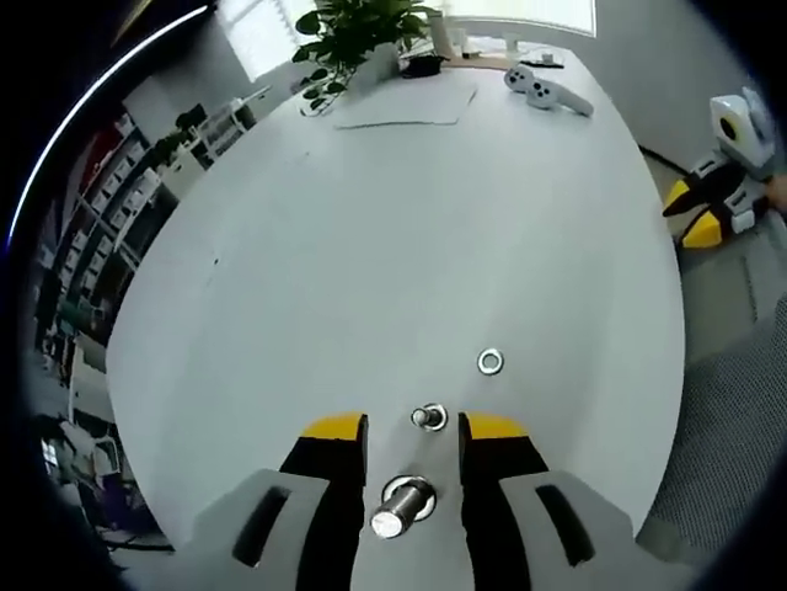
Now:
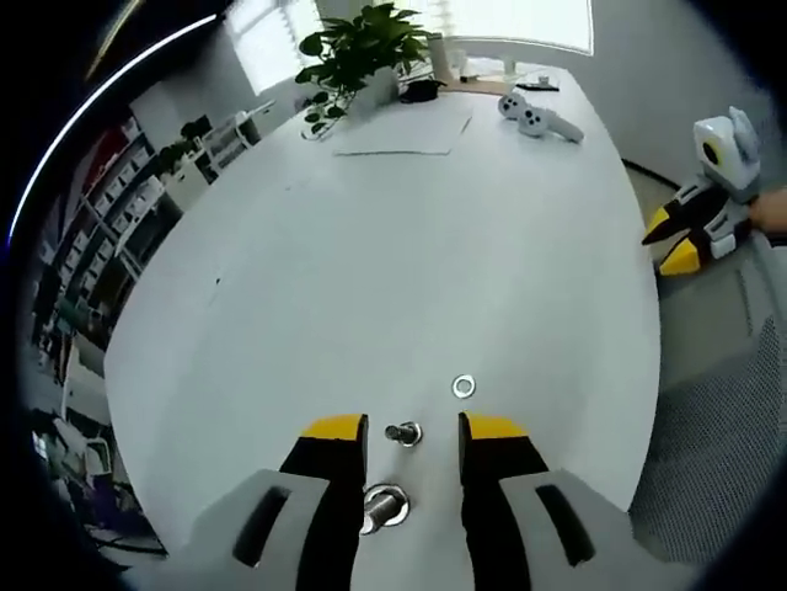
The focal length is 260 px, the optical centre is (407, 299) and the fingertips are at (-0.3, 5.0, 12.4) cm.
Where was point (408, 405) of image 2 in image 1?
[421, 390]
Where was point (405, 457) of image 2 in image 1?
[427, 444]
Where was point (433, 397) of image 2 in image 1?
[450, 377]
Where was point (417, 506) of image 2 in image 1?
[443, 497]
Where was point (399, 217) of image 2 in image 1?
[407, 186]
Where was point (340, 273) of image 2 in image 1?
[344, 247]
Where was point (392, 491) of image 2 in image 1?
[416, 483]
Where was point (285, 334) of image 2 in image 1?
[287, 316]
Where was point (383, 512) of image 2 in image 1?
[409, 506]
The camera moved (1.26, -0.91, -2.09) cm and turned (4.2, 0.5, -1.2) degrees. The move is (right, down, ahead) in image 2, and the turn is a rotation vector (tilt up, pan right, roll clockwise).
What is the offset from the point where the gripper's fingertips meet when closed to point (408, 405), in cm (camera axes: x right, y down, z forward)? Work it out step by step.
Match in image 1: (421, 390)
Lens distortion: small
Corrected for the turn = (421, 390) rotated by (-4.2, -0.5, 1.2) degrees = (417, 412)
Shift in x = 417 - 408 = 9 px, too small to triangulate
Estimated depth: about 20.1 cm
Right of the camera: about 0.1 cm
Down from the camera: about 8.7 cm
From the fingertips = (right, down, depth) - fingertips = (0.1, 8.7, 20.1) - (-0.3, 5.0, 12.4) = (0.4, 3.7, 7.7) cm
Between the fingers? no
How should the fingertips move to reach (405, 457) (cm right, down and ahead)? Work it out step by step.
Match in image 1: (427, 444)
Lens distortion: too large to triangulate
Estimated depth: about 17.9 cm
Right of the camera: about -0.2 cm
Down from the camera: about 12.5 cm
From the fingertips = (right, down, depth) - fingertips = (-0.2, 12.5, 17.9) - (-0.3, 5.0, 12.4) = (0.1, 7.5, 5.5) cm
Between the fingers? no
